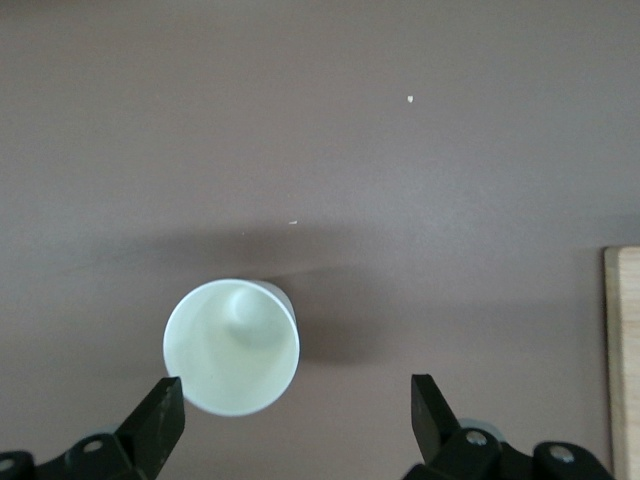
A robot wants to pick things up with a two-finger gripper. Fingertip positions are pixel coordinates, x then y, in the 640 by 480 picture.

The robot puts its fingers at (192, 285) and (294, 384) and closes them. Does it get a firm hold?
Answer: Yes

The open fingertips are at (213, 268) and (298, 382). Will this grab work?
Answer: Yes

